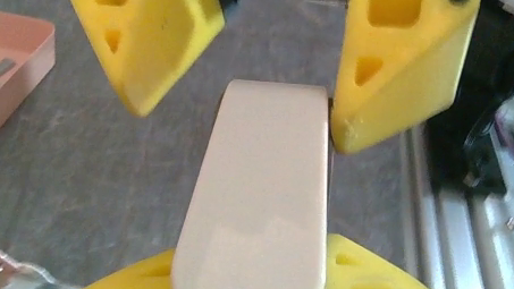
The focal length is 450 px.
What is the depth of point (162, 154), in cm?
40.9
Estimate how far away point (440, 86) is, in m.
0.098
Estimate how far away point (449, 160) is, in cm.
43.1
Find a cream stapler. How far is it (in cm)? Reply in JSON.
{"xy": [254, 218], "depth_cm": 6.8}
